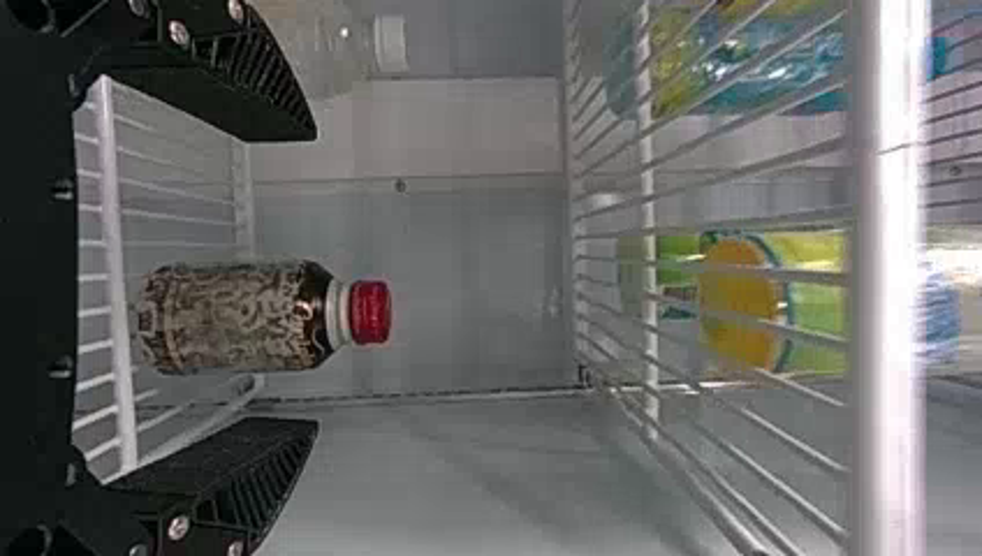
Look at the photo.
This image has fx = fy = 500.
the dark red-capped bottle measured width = 0.061 m
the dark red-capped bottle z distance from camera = 0.265 m
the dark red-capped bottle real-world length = 0.132 m
